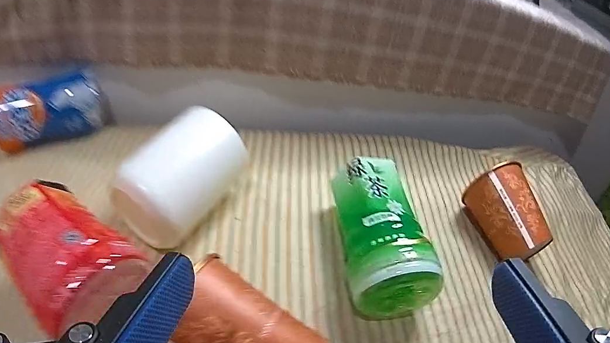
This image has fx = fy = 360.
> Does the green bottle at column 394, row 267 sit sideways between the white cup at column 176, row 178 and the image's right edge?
yes
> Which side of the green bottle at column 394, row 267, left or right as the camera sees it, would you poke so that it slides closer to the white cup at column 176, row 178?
right
